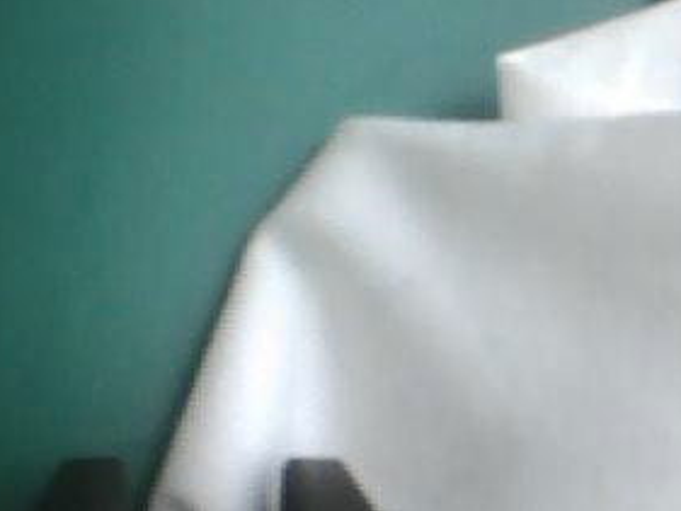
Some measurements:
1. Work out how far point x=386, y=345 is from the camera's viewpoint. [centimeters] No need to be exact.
13
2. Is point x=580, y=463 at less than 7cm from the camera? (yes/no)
no
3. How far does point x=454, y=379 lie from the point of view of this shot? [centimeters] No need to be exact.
13
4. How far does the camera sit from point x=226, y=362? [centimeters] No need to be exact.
12
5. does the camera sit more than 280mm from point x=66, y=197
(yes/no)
no
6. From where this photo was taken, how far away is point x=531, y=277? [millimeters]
131
